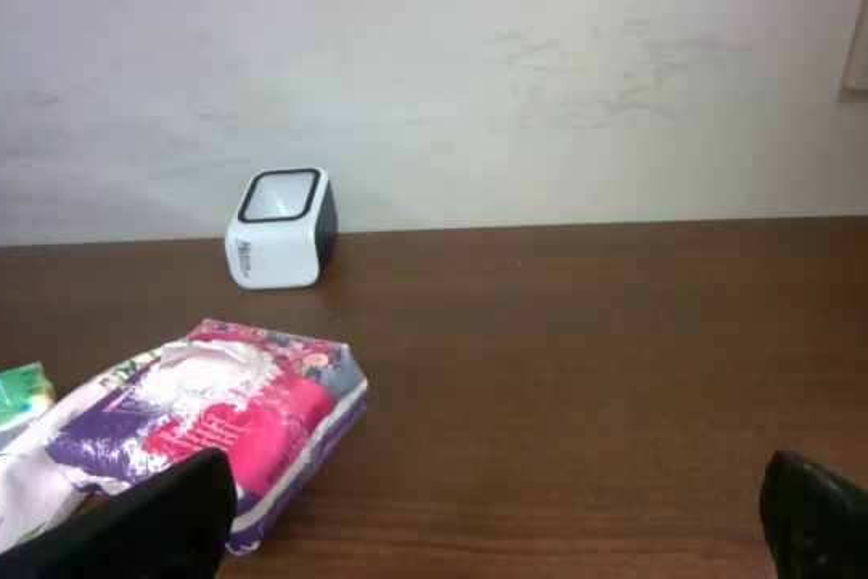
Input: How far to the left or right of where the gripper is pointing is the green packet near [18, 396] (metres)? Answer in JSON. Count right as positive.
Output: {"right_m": -0.298}
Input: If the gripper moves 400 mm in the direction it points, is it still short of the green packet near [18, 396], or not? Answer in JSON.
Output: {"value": false}
